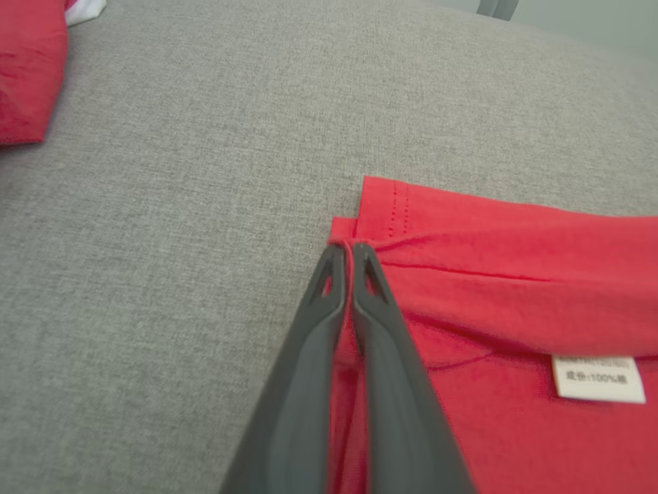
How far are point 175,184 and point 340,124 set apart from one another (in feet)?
0.276

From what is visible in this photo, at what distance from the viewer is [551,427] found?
0.342ft

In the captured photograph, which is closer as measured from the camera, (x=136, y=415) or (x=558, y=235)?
(x=136, y=415)

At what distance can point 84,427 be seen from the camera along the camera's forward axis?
97 millimetres

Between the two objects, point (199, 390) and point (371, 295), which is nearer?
point (371, 295)

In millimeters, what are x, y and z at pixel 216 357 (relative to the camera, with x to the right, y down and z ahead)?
(-36, 35, 109)

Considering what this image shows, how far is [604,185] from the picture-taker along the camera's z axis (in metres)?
0.167

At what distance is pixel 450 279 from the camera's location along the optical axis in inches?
4.52

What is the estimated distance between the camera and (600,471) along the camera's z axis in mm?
99

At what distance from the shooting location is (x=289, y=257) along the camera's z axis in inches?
5.01

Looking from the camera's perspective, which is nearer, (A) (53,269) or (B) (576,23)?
(A) (53,269)

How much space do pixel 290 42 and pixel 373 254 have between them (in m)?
0.181

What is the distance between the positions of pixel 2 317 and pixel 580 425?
0.191m

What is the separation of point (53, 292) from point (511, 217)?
0.170 m

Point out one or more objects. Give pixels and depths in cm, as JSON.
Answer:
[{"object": "white label", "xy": [598, 379], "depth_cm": 10.6}]

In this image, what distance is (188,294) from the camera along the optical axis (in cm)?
11.7

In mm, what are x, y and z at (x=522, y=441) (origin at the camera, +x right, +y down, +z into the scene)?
(60, 60, 102)

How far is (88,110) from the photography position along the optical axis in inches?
6.16
